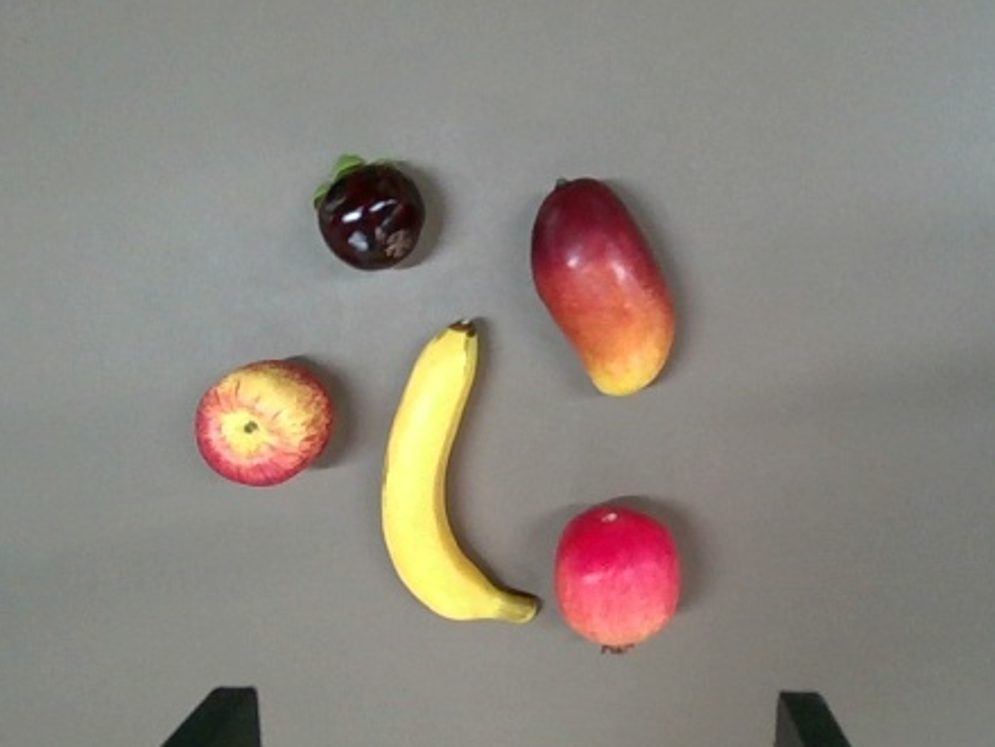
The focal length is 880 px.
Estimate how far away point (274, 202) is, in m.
0.540
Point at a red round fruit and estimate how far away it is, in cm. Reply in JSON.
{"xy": [618, 564], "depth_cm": 48.7}
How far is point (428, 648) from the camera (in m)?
0.579
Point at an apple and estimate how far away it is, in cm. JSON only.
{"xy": [265, 419], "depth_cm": 49.8}
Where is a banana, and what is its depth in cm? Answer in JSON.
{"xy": [437, 571], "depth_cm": 53.4}
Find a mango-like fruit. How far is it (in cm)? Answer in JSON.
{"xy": [602, 288], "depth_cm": 47.0}
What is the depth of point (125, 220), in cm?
55.2
